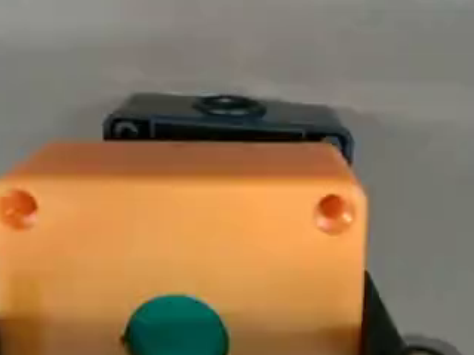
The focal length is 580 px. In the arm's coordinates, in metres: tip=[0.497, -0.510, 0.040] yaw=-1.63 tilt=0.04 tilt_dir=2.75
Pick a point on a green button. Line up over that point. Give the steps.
Green button: pixel (175, 339)
Spot straight below the gripper: (191, 284)
Error right in the picture ≈ 0.001 m
Error up in the picture ≈ 0.008 m, after correcting for the viewing angle (in raw pixels, the point is below the landing spot)
Picture right, in the arm's axes = (cos(yaw), sin(yaw)) = (cos(-1.63), sin(-1.63)) = (-0.059, -0.998)
Picture up, in the arm's axes = (-sin(yaw), cos(yaw)) = (0.998, -0.059)
Move = error right × picture right + error up × picture up = 0.001 × (-0.059, -0.998) + 0.008 × (0.998, -0.059) = (0.008, -0.001) m
Goal = tip + move = (0.497, -0.510) + (0.008, -0.001) = (0.505, -0.511) m
Length of the move = √(0.008² + (-0.001)²) = 0.008 m
Lined up before the move (within 0.02 m)? 0.008 < 0.02, so yes
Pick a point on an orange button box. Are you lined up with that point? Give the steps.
Orange button box: pixel (175, 289)
Spot straight below the gripper: (191, 284)
Error right in the picture ≈ 0.001 m
Error up in the picture ≈ 0.019 m
Picture right, in the arm's axes = (cos(yaw), sin(yaw)) = (cos(-1.63), sin(-1.63)) = (-0.059, -0.998)
Picture up, in the arm's axes = (-sin(yaw), cos(yaw)) = (0.998, -0.059)
Move = error right × picture right + error up × picture up = 0.001 × (-0.059, -0.998) + 0.019 × (0.998, -0.059) = (0.019, -0.002) m
Goal = tip + move = (0.497, -0.510) + (0.019, -0.002) = (0.516, -0.512) m
Length of the move = √(0.019² + (-0.002)²) = 0.019 m
Lined up (within 0.02 m)? 0.019 < 0.02, so yes
